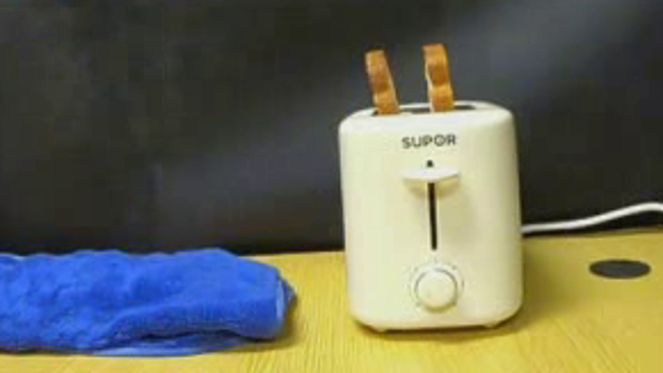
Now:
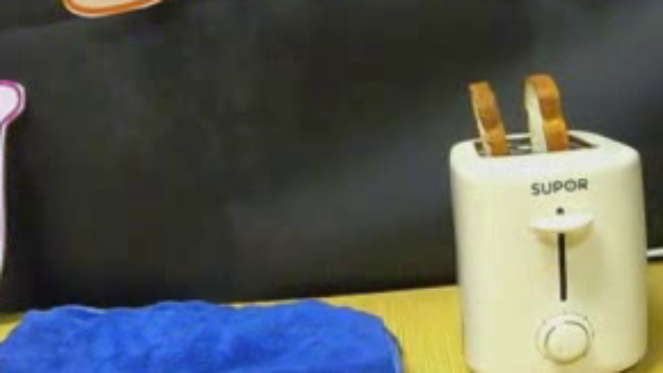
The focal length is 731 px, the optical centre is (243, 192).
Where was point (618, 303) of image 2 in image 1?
[488, 255]
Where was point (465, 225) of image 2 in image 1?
[347, 177]
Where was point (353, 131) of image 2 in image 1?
[268, 98]
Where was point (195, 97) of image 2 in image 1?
[123, 64]
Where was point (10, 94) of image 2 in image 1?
out of view
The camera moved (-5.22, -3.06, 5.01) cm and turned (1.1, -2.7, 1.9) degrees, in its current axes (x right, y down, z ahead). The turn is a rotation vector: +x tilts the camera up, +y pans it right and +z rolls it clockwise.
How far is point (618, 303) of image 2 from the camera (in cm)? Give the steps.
In image 1: (488, 255)
Lens distortion: too large to triangulate
Depth by eye ≈ 43.9 cm
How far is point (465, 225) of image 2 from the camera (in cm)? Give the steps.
In image 1: (347, 177)
Lens distortion: too large to triangulate
Depth by eye ≈ 49.3 cm
